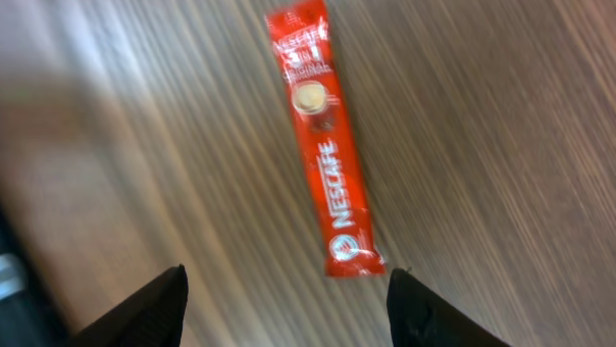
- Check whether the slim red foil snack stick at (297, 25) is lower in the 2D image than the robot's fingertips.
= no
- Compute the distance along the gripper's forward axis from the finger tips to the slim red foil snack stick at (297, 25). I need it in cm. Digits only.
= 12.8
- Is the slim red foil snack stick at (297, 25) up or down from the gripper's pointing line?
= up
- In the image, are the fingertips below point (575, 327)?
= no
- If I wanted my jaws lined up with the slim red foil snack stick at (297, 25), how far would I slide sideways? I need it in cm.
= 0.5 right
